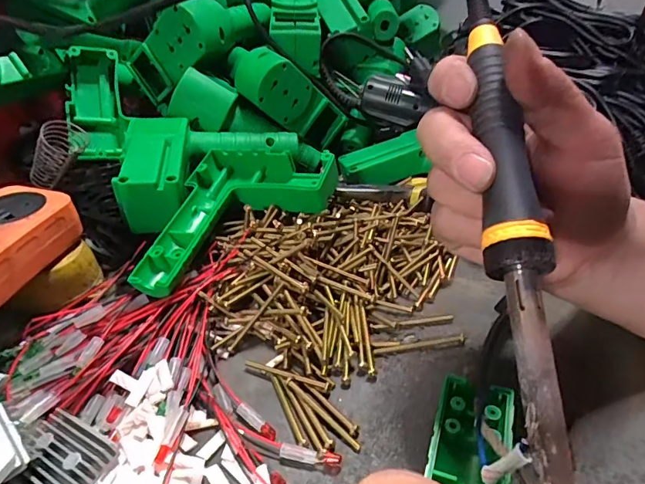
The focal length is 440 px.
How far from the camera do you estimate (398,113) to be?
48.1cm

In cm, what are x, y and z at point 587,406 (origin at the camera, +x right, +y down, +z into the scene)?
(15.1, 9.3, 24.9)

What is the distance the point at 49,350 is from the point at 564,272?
0.972 ft

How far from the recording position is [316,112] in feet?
1.458

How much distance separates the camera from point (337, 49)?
51.6 centimetres

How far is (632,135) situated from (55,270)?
539mm

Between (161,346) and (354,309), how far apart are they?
0.124 meters

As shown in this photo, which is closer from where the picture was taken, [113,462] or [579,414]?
[113,462]

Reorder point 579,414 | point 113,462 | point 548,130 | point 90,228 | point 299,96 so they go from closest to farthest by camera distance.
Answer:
1. point 548,130
2. point 113,462
3. point 579,414
4. point 90,228
5. point 299,96

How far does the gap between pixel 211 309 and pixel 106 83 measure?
1.051 ft

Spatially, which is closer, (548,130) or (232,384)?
(548,130)

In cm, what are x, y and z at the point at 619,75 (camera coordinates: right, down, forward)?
(32.8, -18.3, 48.9)

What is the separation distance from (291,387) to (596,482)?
0.161 metres

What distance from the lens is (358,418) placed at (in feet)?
0.801

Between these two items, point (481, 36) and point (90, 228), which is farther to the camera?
point (90, 228)

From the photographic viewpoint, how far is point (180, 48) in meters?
0.430

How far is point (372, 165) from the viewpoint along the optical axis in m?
0.408

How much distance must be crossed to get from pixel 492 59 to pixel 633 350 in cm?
21.2

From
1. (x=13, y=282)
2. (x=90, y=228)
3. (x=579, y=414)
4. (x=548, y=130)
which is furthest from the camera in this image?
(x=90, y=228)

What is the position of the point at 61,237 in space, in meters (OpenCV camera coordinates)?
(-0.177, -0.003, 0.304)

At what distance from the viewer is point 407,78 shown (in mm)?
482

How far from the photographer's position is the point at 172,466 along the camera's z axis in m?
0.219

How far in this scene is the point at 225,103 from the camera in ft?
1.387
